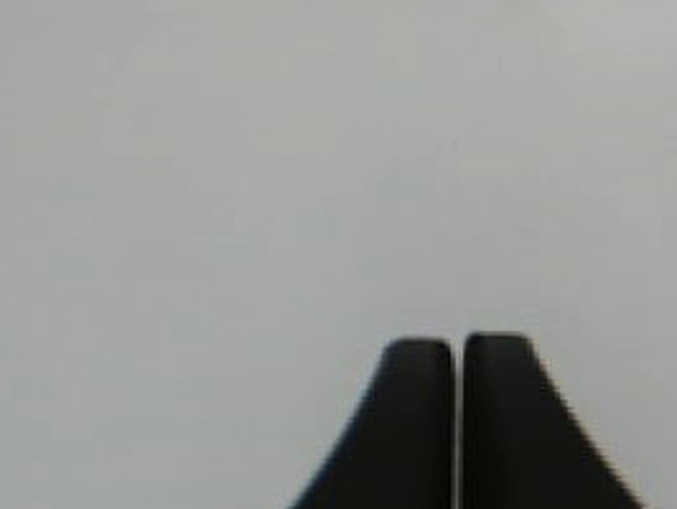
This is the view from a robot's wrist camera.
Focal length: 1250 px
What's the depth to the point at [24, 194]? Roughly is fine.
Around 47 centimetres.
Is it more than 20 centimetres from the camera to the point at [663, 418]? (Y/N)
Y.
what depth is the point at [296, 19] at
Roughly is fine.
Approximately 51 centimetres.
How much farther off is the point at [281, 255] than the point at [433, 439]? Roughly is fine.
35 centimetres behind.
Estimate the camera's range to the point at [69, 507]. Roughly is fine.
Estimated at 39 centimetres.
